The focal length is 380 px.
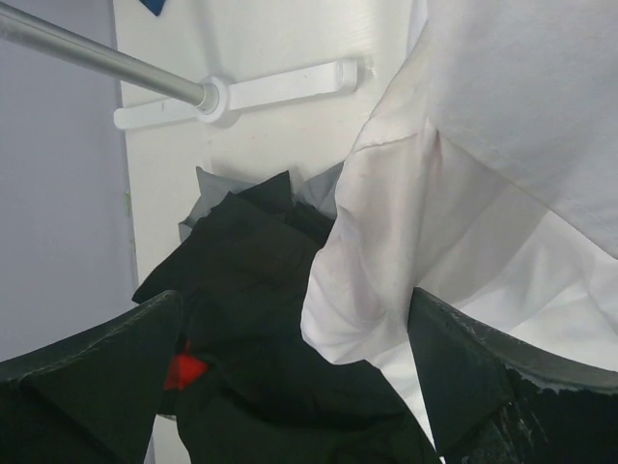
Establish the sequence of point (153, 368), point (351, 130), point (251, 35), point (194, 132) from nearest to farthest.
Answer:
point (153, 368) < point (351, 130) < point (251, 35) < point (194, 132)

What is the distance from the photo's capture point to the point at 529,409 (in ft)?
0.217

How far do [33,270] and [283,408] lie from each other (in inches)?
15.40

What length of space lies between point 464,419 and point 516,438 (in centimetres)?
2.4

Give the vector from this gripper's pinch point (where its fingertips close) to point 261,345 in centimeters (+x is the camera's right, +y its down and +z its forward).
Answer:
(-4.5, 8.6, 22.8)

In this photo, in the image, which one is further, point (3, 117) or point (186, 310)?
point (3, 117)

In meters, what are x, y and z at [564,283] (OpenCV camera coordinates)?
(0.177, 0.034, 0.263)

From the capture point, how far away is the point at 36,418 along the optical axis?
2.72 inches

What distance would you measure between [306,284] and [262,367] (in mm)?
95

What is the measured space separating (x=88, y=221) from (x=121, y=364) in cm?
54.1

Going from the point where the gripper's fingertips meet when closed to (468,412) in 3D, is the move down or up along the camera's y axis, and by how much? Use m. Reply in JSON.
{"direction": "down", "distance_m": 0.018}

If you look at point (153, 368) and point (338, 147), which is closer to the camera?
point (153, 368)

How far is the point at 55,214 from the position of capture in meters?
0.518

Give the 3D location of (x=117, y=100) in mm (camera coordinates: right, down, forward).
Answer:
(-306, -210, 579)

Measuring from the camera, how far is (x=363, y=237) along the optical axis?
0.418ft

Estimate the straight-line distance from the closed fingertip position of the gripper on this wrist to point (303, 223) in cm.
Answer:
22.4

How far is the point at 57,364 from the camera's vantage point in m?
0.077

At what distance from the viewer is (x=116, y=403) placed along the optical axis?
9.7cm

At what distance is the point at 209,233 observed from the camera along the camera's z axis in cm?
41.6

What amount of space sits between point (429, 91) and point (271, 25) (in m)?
0.347

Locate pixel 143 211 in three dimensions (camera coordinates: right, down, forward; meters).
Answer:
(-0.257, -0.036, 0.563)

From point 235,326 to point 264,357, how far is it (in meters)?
0.043

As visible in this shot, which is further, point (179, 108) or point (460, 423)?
point (179, 108)

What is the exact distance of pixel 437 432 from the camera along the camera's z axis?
0.113 meters

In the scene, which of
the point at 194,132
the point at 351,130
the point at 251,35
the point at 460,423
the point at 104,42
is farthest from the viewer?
the point at 104,42

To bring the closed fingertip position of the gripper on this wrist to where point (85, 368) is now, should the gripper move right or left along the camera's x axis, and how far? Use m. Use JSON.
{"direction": "left", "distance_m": 0.043}

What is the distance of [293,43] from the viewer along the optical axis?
0.409 metres
